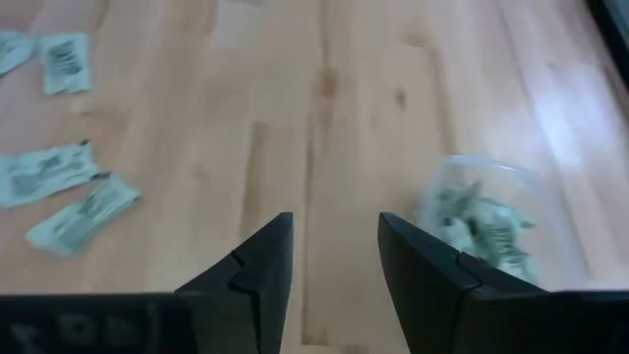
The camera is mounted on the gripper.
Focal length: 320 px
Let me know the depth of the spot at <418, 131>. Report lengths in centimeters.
about 27.7 cm
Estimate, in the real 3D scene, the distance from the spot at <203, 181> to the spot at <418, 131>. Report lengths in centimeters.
about 18.0 cm
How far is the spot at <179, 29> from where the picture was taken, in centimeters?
about 27.1 cm
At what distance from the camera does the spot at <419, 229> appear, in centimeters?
about 9.4 cm
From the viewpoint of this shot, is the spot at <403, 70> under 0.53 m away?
yep
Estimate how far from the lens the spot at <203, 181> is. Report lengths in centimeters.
about 22.3 cm
